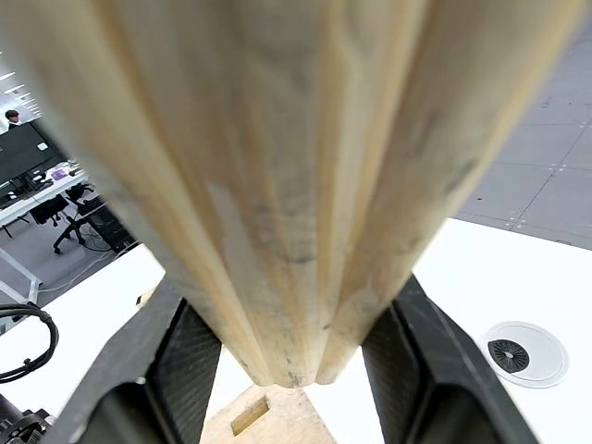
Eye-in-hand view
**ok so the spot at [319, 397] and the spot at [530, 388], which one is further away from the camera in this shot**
The spot at [319, 397] is the more distant one.

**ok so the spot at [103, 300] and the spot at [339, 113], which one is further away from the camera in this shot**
The spot at [103, 300] is the more distant one.

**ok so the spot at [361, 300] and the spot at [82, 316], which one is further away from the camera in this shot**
The spot at [82, 316] is the more distant one.

